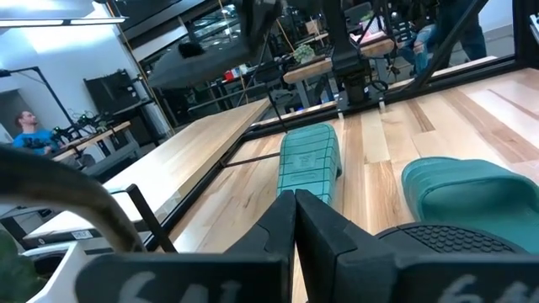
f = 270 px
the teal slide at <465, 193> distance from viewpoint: 27.3 centimetres
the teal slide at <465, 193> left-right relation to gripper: Right
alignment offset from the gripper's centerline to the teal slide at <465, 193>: 18.5 centimetres right, 7.5 centimetres down
